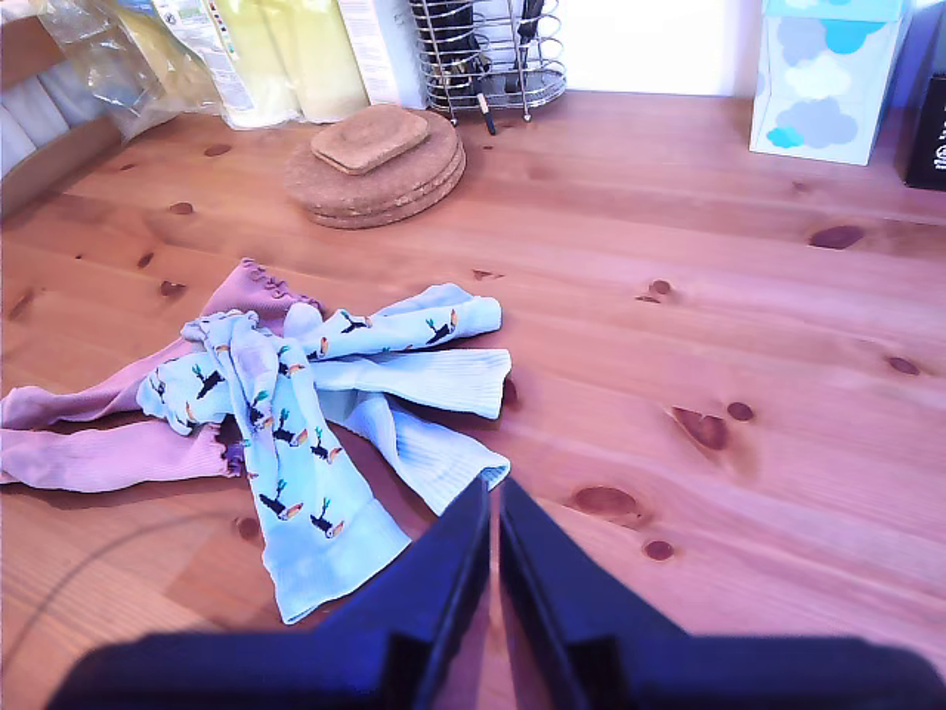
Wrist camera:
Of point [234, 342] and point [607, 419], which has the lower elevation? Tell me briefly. Of point [234, 342] and point [607, 419], point [607, 419] is lower.
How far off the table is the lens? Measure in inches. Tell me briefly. The lens's height over the table is 13 inches.
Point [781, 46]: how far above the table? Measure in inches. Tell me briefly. Relative to the table, the height of point [781, 46] is 4 inches.
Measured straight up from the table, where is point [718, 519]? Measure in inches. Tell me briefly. Measured up from the table, point [718, 519] is at 0 inches.
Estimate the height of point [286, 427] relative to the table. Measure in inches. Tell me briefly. Measured up from the table, point [286, 427] is at 2 inches.
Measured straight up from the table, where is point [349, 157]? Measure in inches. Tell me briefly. Point [349, 157] is 2 inches above the table.
